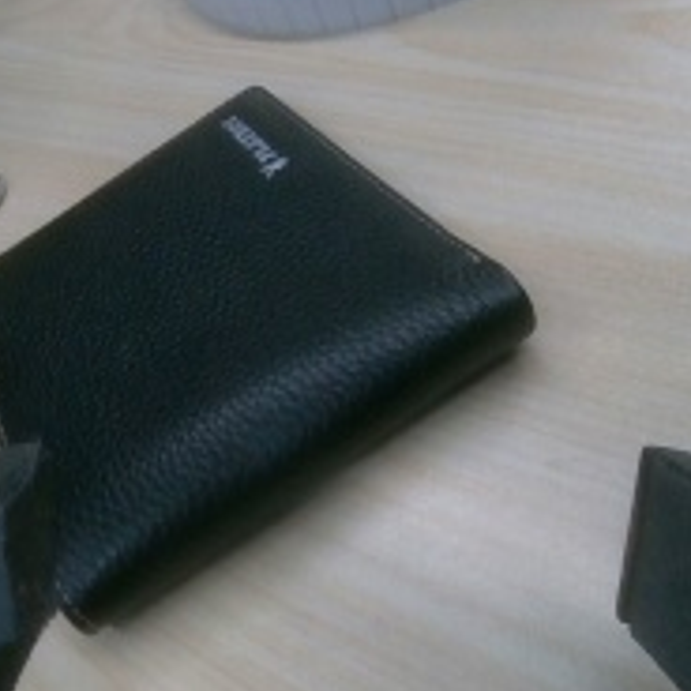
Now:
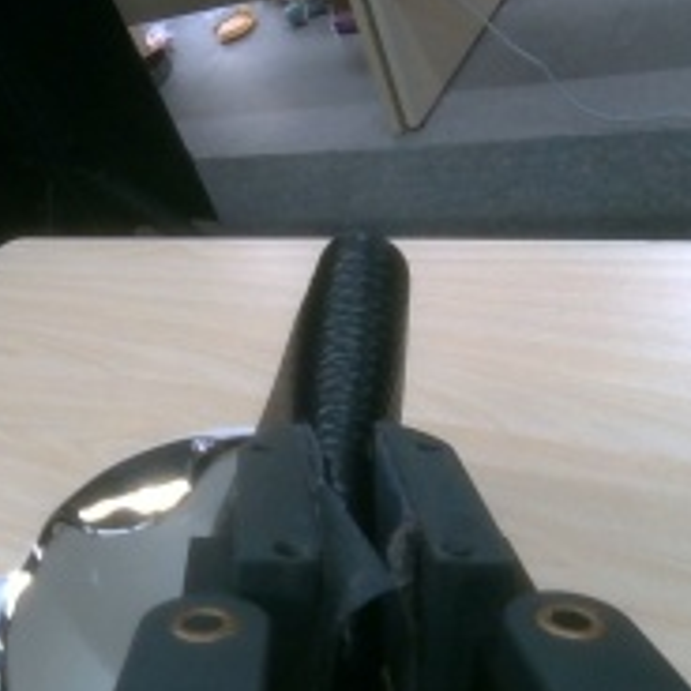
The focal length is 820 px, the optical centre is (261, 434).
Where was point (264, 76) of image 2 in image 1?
out of view
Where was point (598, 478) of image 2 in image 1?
out of view
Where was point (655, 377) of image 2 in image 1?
out of view
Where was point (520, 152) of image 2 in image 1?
out of view
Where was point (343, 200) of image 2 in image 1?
out of view
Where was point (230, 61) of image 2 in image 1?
out of view
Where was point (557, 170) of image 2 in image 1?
out of view
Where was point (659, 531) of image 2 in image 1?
out of view
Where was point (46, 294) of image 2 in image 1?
out of view
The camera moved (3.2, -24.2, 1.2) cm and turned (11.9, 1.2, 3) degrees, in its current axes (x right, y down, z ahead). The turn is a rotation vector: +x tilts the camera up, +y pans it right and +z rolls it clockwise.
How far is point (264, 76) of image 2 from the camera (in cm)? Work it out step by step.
Match in image 1: out of view, so can't triangulate
Depth ~ 254.0 cm
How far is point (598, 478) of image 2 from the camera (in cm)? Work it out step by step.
Match in image 1: out of view, so can't triangulate
Depth ~ 31.0 cm
